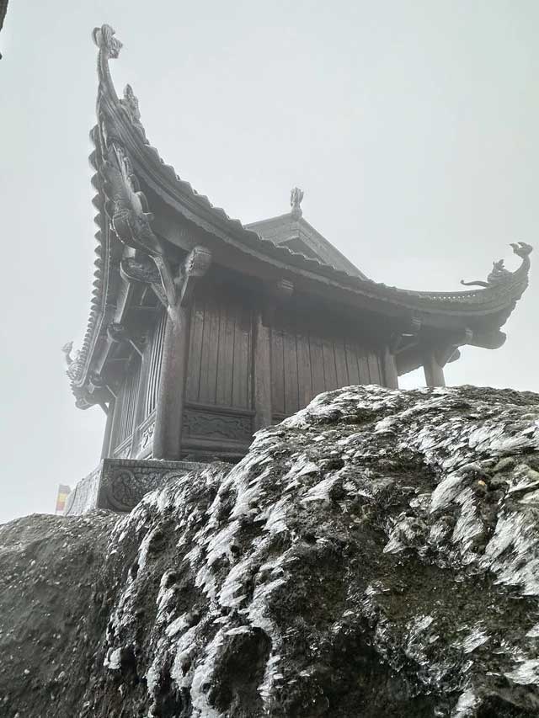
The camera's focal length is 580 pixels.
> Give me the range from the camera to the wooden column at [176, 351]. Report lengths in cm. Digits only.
503.9
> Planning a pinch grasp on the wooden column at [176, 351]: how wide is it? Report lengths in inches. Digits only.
8.7
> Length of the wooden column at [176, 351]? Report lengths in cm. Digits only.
184.3
